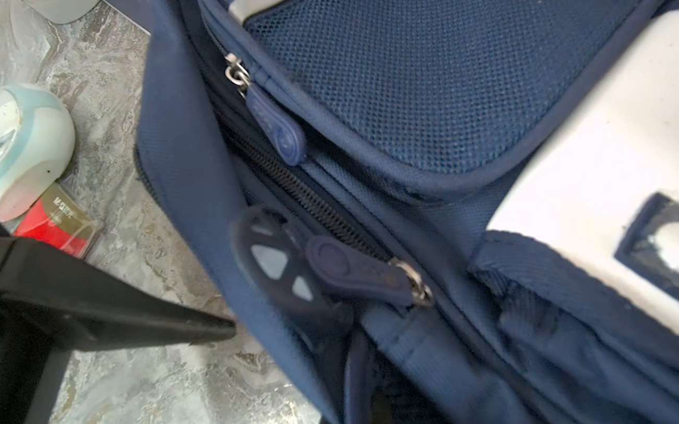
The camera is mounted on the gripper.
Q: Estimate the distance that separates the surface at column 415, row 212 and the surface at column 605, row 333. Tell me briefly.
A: About 0.057 meters, straight-line.
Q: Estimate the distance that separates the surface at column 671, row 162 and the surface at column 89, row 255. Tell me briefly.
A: About 0.332 meters, straight-line.
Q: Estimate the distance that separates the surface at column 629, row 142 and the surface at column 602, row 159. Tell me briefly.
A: About 0.010 meters, straight-line.
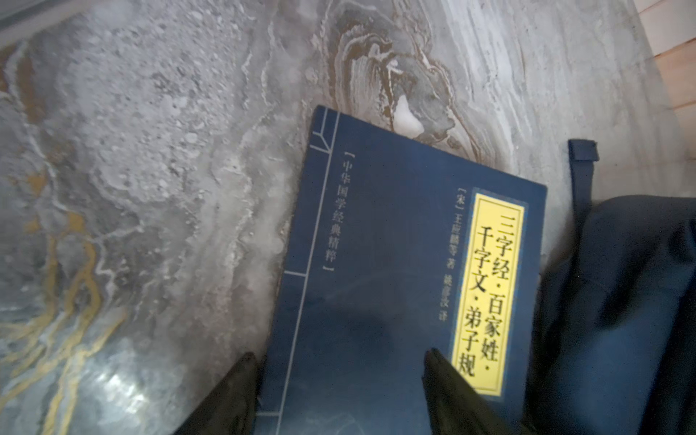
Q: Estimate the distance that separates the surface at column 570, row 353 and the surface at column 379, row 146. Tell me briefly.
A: About 0.153 meters, straight-line.
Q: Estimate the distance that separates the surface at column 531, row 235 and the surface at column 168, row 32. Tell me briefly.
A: About 0.185 meters, straight-line.
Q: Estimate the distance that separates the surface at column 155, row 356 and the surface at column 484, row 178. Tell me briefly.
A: About 0.157 meters, straight-line.
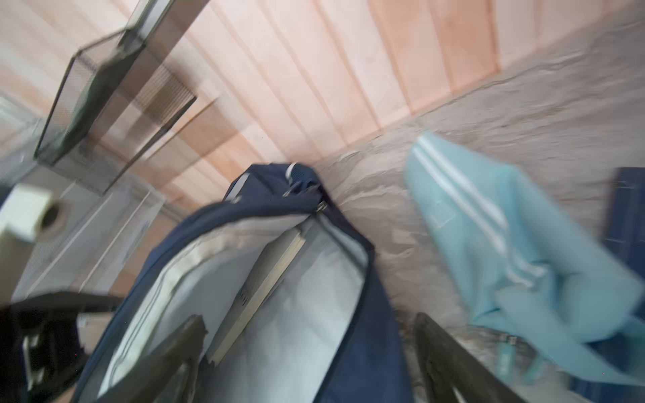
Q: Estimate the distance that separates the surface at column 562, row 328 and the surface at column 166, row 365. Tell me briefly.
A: About 0.207 meters, straight-line.
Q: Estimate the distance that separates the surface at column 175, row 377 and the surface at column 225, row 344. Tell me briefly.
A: About 0.274 meters, straight-line.
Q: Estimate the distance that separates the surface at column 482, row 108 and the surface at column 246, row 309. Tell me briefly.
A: About 0.435 meters, straight-line.
